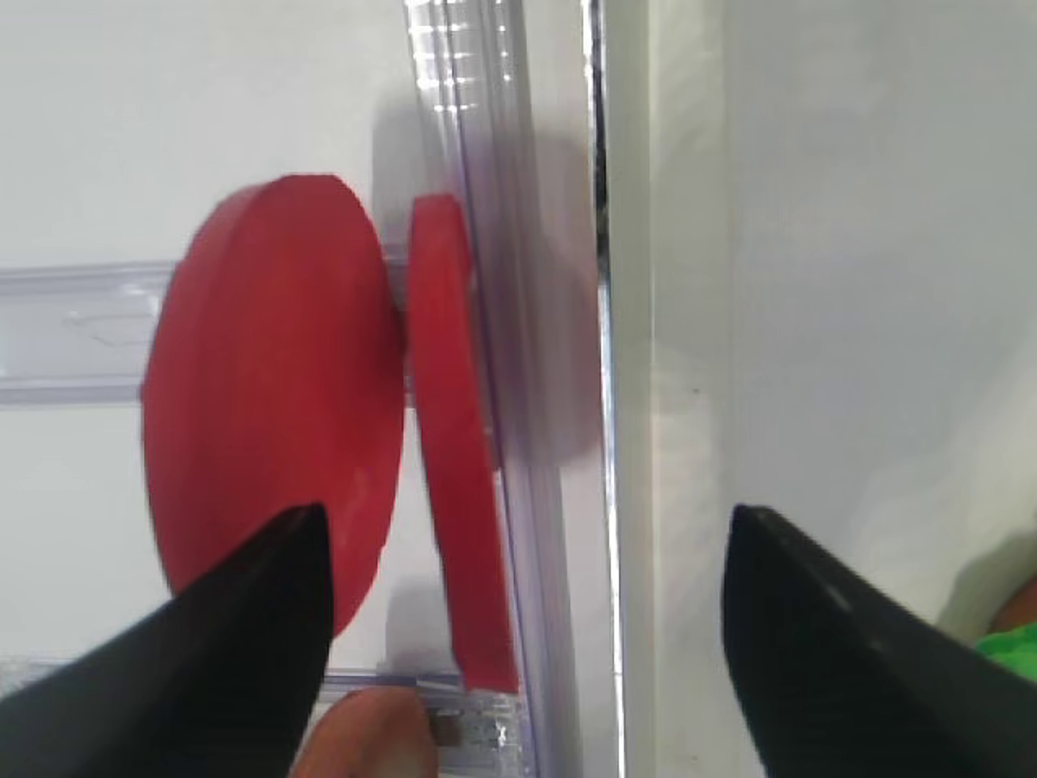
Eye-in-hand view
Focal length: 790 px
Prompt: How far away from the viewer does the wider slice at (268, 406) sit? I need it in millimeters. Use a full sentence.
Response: Measured from the camera, the wider slice at (268, 406) is 112 mm away.

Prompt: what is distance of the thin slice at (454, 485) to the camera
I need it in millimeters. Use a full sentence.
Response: The estimated depth of the thin slice at (454, 485) from the camera is 105 mm.

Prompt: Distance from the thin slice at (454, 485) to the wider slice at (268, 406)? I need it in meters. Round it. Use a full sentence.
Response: Measured in 3D, the distance from the wider slice at (268, 406) to the thin slice at (454, 485) is 0.03 m.

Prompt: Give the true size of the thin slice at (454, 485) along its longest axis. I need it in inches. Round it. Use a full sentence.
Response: The longest measurement of the thin slice at (454, 485) is around 3 in.

